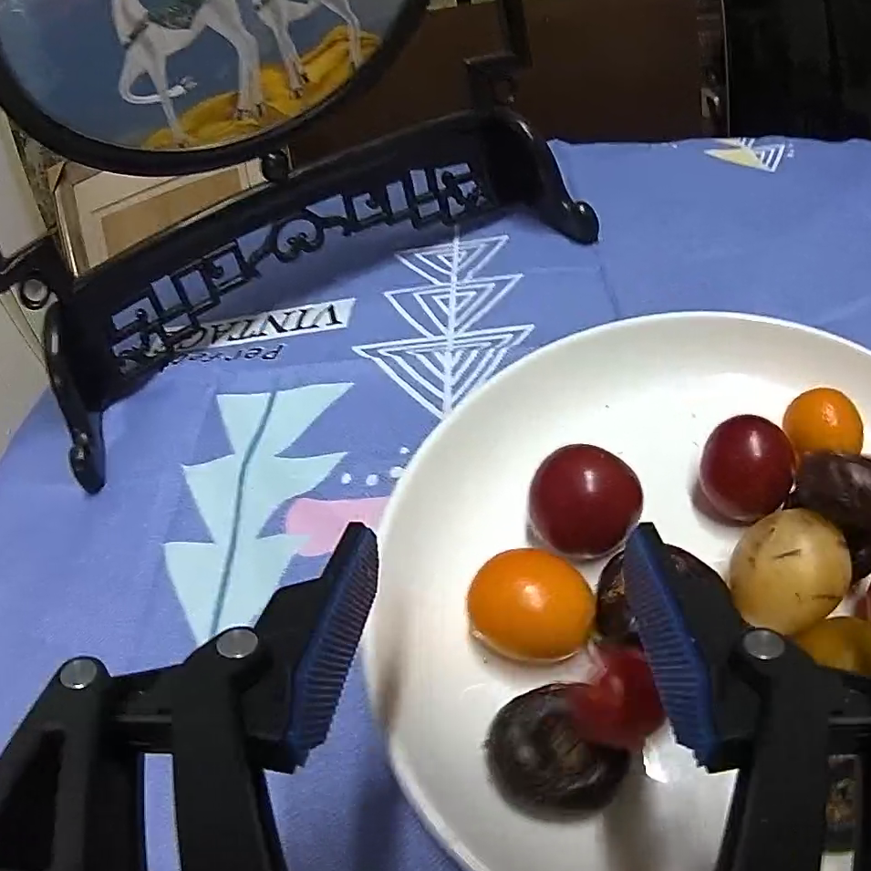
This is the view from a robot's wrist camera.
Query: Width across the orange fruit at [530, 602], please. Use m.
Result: 0.039 meters
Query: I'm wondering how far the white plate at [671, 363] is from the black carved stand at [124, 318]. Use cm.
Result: 33.4 centimeters
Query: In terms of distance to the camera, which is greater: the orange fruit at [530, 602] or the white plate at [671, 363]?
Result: the white plate
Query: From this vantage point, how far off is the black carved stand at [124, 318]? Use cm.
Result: 30.9 centimeters
